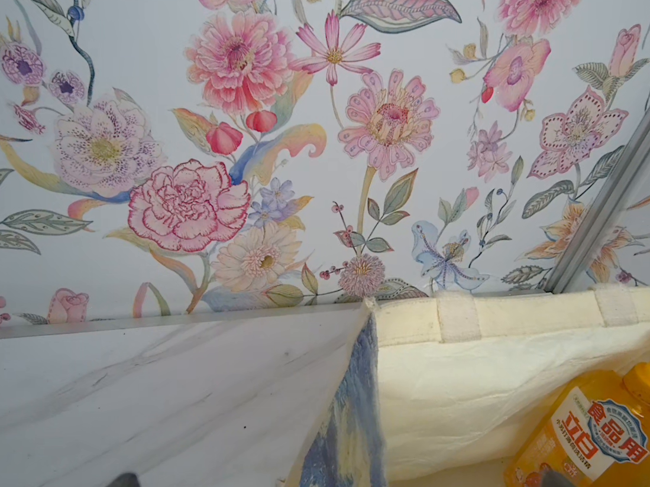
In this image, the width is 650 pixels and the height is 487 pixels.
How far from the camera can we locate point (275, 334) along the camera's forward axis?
0.600 meters

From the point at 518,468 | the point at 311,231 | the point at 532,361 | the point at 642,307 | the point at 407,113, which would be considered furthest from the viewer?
the point at 311,231

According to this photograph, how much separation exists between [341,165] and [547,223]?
0.462 m

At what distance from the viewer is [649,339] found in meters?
0.324

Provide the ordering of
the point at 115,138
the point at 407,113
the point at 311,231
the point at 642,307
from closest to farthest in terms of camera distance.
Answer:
the point at 642,307, the point at 115,138, the point at 407,113, the point at 311,231

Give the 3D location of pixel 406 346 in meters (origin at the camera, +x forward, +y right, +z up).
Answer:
(0.260, 0.055, -0.065)

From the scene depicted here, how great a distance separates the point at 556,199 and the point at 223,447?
694 millimetres

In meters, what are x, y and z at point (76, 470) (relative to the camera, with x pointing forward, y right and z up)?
(0.405, -0.254, -0.218)

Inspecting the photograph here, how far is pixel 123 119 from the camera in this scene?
0.469m

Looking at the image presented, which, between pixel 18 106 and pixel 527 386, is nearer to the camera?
pixel 527 386

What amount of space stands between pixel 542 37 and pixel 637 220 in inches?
15.39

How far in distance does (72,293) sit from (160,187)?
193mm

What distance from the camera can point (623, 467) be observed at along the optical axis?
32.5cm

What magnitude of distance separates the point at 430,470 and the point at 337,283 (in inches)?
12.77

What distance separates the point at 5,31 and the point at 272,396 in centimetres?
45.4

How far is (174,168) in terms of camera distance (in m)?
0.513

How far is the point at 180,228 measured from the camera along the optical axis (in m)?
0.555

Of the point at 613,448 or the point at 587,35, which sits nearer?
the point at 613,448

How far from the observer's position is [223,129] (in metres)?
0.506

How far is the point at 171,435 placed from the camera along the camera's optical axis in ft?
1.471

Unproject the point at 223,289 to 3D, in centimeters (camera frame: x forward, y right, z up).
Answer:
(62.3, -15.6, -6.9)

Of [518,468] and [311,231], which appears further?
[311,231]

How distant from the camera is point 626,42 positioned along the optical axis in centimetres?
60.4
